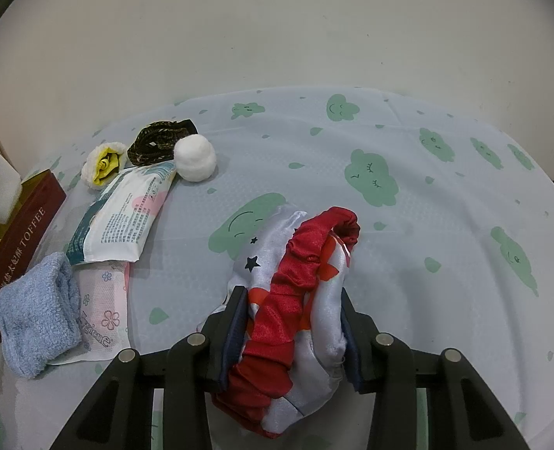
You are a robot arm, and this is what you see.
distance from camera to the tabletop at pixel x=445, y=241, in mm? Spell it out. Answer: One hundred thirty-eight millimetres.
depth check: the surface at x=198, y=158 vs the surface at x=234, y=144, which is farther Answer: The surface at x=234, y=144.
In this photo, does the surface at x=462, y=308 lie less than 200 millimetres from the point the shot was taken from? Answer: Yes.
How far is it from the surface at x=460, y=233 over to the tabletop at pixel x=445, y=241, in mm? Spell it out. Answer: Twenty millimetres.
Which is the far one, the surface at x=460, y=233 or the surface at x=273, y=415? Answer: The surface at x=460, y=233.
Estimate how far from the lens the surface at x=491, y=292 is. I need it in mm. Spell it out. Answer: One hundred six millimetres.
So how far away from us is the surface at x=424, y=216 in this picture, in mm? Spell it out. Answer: One hundred fifty-six millimetres.
